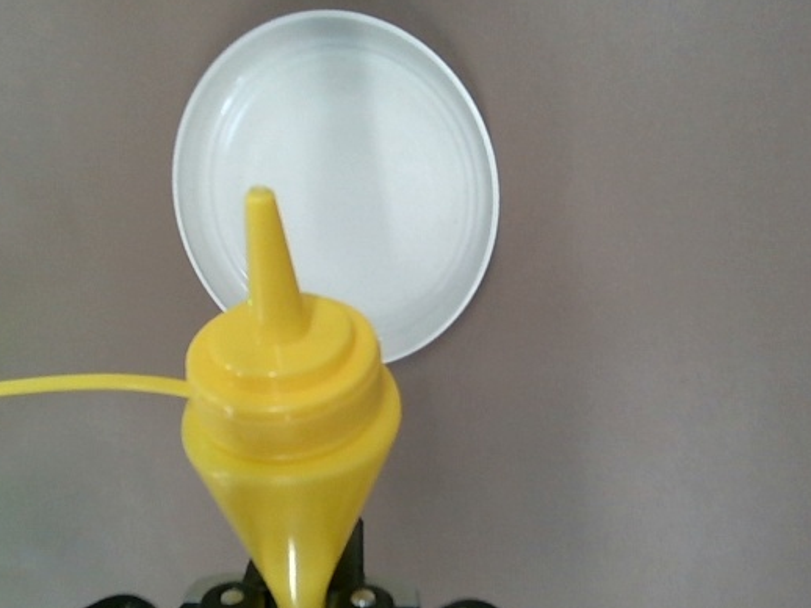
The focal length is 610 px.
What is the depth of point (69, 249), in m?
0.445
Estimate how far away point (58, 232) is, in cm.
44.3
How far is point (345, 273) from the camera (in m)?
0.375
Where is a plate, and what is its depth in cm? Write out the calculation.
Position in the image: (326, 107)
Endpoints: (180, 124), (495, 227)
Apparent span = sqrt((495 - 180)**2 + (227 - 124)**2) = 331 px
Actual span ~ 19.3 cm
Depth = focal length * actual span / apparent span = 610 * 19.3 / 331 = 35.6 cm
